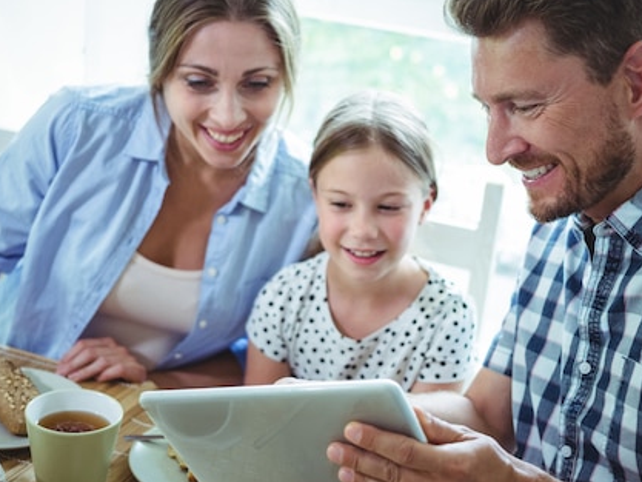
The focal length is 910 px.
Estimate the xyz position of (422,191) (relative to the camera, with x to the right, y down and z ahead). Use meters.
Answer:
(0.19, -0.09, 1.67)

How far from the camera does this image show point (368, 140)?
162 centimetres

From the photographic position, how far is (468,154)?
335 cm

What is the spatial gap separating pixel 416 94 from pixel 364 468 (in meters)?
2.87

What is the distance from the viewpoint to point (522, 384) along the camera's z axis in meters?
1.42

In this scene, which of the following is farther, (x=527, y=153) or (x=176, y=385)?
(x=176, y=385)

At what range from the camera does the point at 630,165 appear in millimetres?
1268

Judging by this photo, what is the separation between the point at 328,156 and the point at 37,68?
1.16 meters

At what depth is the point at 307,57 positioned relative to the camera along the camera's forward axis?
3.24 metres

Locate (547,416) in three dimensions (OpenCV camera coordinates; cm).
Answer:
(35, 27, 138)

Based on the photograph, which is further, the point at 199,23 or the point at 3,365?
the point at 199,23

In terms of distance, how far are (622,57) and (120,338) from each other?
1.15 metres

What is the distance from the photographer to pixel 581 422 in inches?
50.5

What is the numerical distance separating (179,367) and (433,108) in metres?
2.16

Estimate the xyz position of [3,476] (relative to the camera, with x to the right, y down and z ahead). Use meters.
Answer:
(-0.37, 0.28, 1.08)

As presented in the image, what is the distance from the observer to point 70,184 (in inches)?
72.1

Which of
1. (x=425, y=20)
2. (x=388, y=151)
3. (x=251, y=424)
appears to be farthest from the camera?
(x=425, y=20)

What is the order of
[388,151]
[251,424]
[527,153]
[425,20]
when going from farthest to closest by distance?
[425,20], [388,151], [527,153], [251,424]

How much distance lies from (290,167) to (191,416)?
1.01m

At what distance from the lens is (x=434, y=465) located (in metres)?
1.02

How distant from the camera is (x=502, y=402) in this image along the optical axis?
58.2 inches

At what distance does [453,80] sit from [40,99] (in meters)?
1.58
